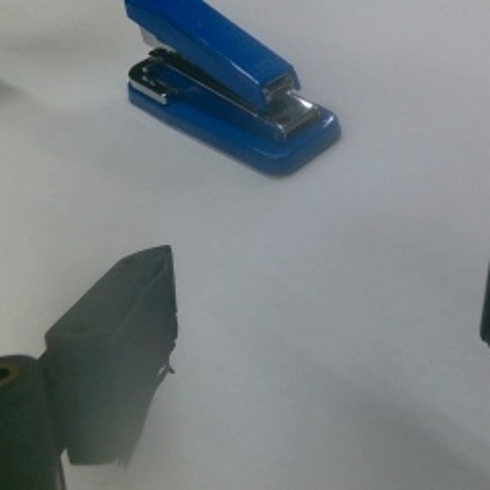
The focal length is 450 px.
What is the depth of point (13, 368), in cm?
6.2
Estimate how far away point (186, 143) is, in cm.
23.3
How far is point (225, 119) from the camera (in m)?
0.223
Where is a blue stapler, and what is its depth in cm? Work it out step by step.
Location: (213, 84)
Opposite edges: (198, 135), (249, 36)
Apparent size = √((249 - 198)² + (135 - 36)²) = 111 px
True size ≈ 5.5 cm
Distance = focal length · true size / apparent size = 450 · 5.5 / 111 = 22.3 cm
